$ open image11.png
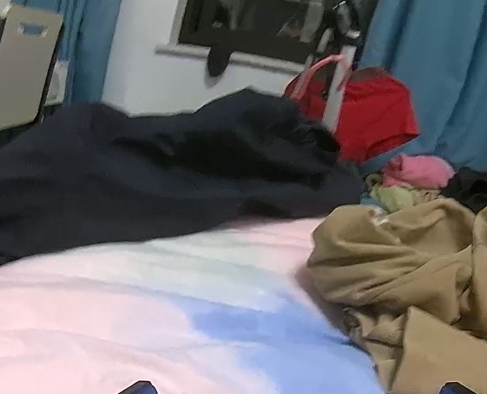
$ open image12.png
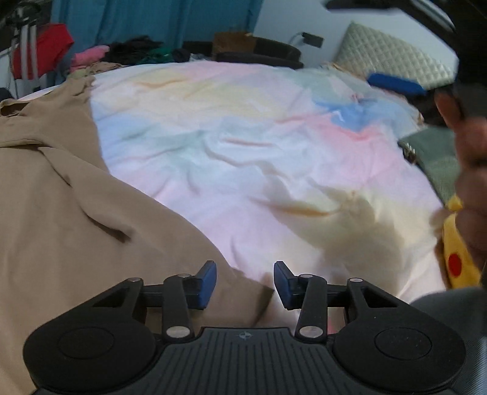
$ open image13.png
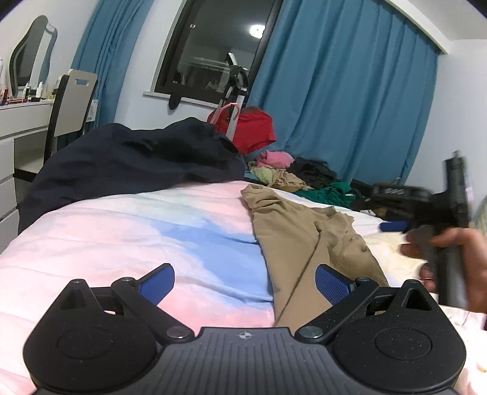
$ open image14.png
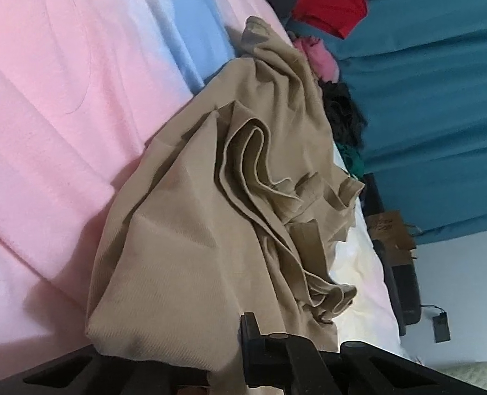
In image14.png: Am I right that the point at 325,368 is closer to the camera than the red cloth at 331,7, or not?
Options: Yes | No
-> Yes
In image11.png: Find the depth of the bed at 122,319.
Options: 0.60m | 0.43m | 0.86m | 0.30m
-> 0.30m
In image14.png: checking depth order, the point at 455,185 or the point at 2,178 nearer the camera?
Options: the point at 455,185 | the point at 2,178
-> the point at 2,178
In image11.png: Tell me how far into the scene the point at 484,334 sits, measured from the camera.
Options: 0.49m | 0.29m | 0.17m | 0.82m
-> 0.29m
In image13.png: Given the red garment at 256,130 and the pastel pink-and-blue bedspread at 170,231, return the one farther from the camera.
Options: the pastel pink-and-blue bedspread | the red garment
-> the red garment
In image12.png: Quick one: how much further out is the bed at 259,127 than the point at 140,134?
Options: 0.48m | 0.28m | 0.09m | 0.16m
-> 0.09m
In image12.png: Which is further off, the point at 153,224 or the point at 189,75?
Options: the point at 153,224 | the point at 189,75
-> the point at 189,75
